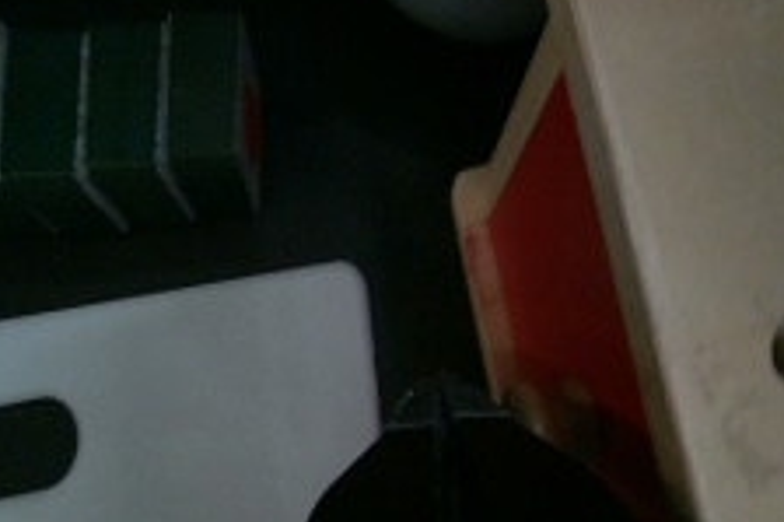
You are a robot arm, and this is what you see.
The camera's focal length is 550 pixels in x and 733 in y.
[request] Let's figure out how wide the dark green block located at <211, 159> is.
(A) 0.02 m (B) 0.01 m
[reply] (A)
